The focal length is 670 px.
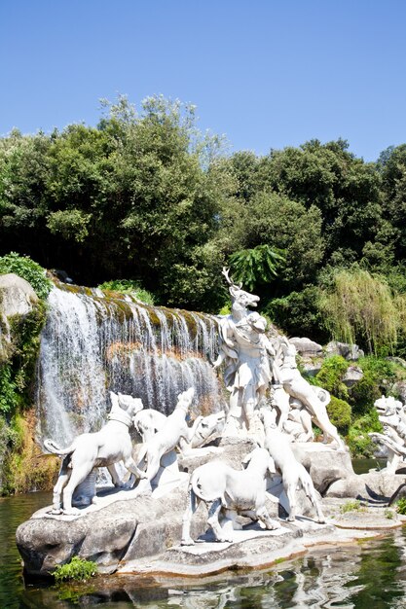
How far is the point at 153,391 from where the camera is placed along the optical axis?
20000 millimetres

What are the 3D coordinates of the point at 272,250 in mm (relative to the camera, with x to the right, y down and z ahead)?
(3239, -2532, 31562)

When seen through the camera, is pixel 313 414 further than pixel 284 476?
Yes

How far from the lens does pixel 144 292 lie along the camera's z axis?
27875 mm

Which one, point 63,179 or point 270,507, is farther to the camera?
point 63,179

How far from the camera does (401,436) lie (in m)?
12.2

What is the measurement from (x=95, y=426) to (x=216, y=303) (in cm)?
1342

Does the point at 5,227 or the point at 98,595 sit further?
the point at 5,227

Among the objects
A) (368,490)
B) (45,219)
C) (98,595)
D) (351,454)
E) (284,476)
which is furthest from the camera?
(45,219)

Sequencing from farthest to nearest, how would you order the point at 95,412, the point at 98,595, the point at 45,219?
the point at 45,219
the point at 95,412
the point at 98,595

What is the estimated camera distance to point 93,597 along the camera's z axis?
641 cm

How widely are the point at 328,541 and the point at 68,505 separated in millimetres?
3310

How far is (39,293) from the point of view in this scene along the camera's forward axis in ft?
62.0

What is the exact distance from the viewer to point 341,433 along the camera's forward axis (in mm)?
25859

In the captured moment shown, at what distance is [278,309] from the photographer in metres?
32.1

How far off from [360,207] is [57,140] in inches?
641

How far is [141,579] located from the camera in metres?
6.80

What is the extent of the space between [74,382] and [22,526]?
11683mm

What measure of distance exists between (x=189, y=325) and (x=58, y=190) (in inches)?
400

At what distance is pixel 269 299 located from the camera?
107ft

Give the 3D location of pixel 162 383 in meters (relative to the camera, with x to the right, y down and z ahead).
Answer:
(-1.23, 2.39, 20.31)

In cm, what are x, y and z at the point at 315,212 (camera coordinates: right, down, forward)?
(567, -462, 3381)

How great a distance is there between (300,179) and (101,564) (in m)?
30.9
